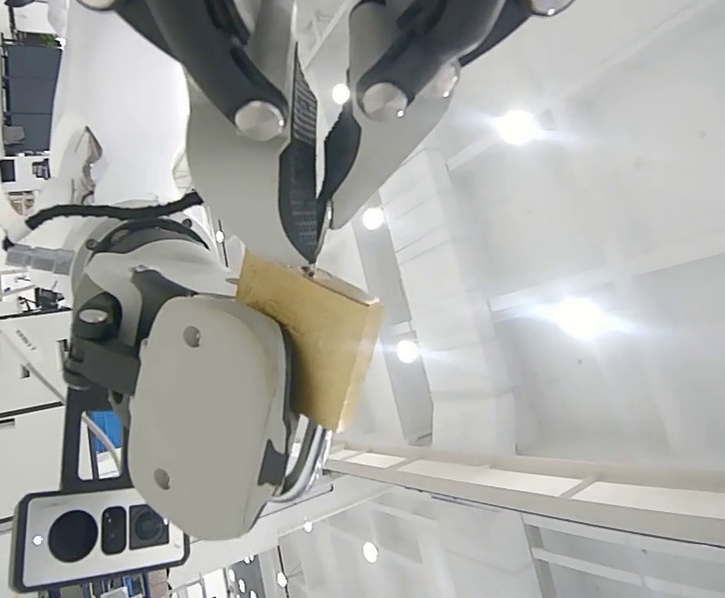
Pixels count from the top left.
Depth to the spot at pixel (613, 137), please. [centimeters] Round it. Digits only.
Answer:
290
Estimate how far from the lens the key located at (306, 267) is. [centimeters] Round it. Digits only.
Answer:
12
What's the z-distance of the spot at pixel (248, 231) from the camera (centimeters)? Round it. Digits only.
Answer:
10
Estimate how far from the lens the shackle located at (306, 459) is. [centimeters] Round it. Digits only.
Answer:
12
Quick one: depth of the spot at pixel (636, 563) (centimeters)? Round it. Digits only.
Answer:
311
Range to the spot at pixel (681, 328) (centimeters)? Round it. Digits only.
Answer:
278
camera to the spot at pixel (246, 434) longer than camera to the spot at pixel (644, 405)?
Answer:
nope
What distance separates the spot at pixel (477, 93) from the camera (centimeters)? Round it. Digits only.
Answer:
344
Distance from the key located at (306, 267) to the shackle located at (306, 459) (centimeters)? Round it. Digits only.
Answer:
5
